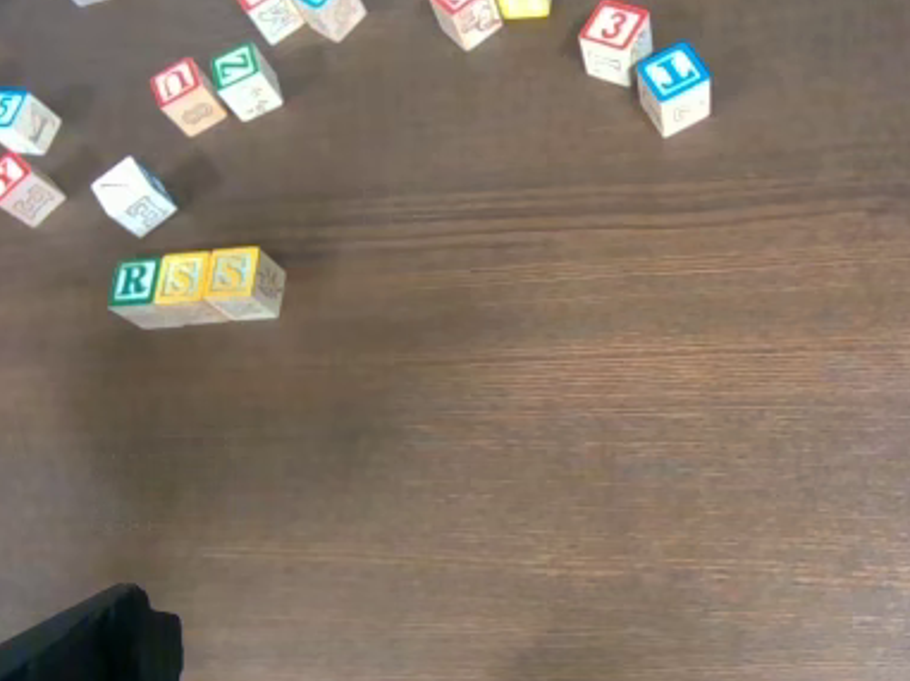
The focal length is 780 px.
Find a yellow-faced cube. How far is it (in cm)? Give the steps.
Position in the image: (247, 283)
Endpoints: (240, 318), (253, 247)
Span in the image = sqrt((253 - 240)**2 + (318 - 247)**2) = 72 px
Actual span ~ 4.1 cm
Distance from the camera = focal length * actual span / span in the image = 780 * 4.1 / 72 = 44.4 cm
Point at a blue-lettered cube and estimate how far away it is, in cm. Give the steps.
Position in the image: (672, 70)
Endpoints: (657, 52), (692, 123)
Span in the image = sqrt((692 - 657)**2 + (123 - 52)**2) = 79 px
Actual span ~ 4.2 cm
Distance from the camera = focal length * actual span / span in the image = 780 * 4.2 / 79 = 41.5 cm
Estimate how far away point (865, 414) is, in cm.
36.0
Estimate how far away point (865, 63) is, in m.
0.427
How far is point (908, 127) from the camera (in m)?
0.408
